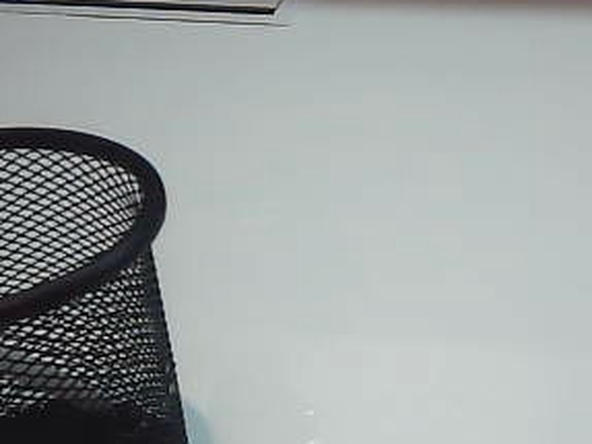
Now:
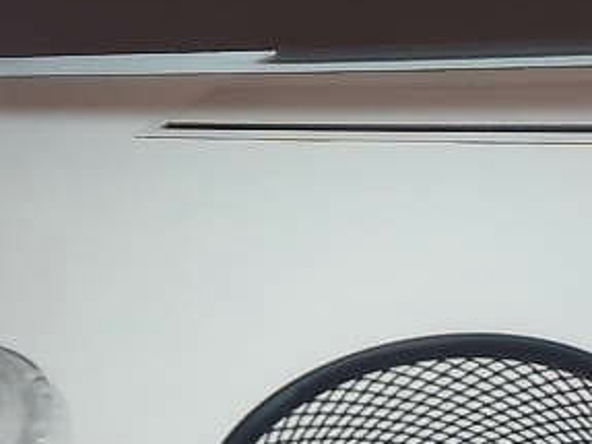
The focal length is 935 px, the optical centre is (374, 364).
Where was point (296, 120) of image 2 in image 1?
out of view
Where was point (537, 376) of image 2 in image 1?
[66, 162]
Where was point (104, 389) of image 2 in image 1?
out of view
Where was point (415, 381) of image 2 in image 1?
out of view
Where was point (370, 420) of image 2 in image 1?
out of view
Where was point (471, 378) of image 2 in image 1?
[12, 167]
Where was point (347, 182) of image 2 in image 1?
out of view
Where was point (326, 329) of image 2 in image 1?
out of view
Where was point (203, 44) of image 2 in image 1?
out of view
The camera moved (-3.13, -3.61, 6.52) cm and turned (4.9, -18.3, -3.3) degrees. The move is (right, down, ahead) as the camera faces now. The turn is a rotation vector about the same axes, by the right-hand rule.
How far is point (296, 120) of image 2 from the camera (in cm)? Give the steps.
Same point in image 1: out of view, so can't triangulate
Depth by eye ~ 68.0 cm
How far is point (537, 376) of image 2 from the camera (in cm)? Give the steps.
Same point in image 1: (66, 162)
Lens distortion: small
With the camera's turn undone = (66, 162) rotated by (-4.9, 18.3, 3.3) degrees = (386, 245)
Shift in x = 386 - 537 = -151 px
Pixels from centre = 386 - 374 = 12 px
Depth = (focal length * move right - pixels from centre * move ahead) / shift = (935 * (-3.13) - 12 * 6.52) / (-151) = (-2926.55 - 78.24) / (-151) = -3004.79 / (-151) = 19.9 cm
